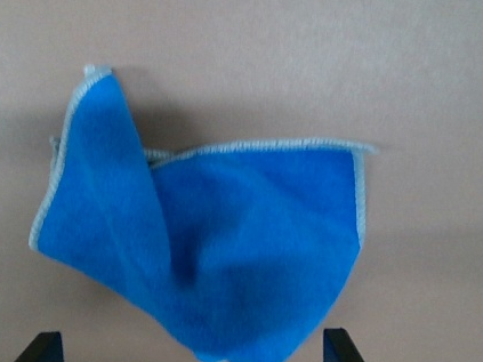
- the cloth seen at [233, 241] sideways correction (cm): 1.6 right
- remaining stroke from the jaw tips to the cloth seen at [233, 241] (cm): 7.6
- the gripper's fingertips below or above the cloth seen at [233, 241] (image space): below
